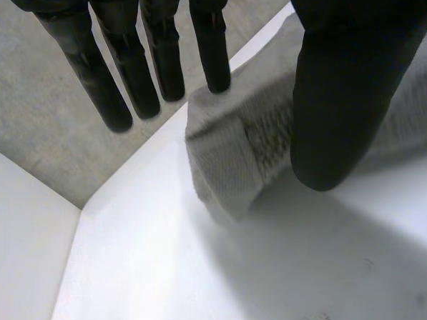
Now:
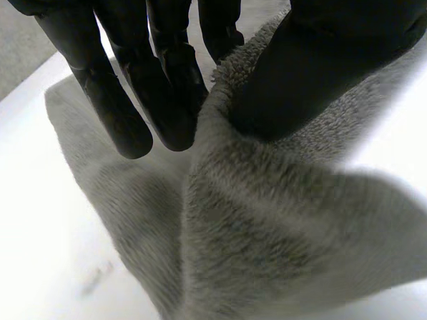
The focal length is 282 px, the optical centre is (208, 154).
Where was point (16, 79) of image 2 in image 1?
[175, 106]
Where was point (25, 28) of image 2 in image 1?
[186, 60]
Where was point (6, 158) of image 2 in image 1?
[171, 175]
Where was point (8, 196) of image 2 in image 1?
[175, 211]
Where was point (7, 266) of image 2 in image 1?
[180, 284]
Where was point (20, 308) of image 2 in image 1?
out of view
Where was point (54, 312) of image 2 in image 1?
out of view
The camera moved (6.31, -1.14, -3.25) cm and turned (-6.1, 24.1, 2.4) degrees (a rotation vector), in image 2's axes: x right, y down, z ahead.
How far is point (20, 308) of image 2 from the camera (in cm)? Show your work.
Match in image 1: out of view, so can't triangulate
Depth ≈ 21.3 cm
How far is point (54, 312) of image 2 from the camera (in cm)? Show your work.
Match in image 1: out of view, so can't triangulate
Depth ≈ 19.9 cm
